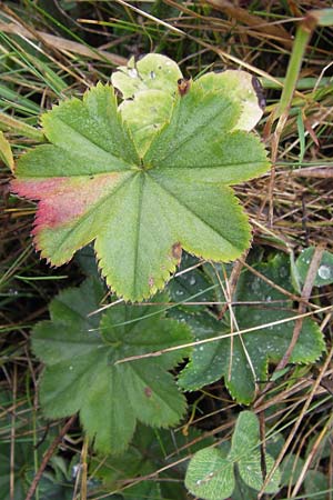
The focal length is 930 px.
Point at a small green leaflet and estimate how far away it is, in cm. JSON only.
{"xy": [141, 182], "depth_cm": 20.2}
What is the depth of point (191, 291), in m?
0.231
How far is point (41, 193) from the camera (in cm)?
20.0
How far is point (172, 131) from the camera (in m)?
0.203
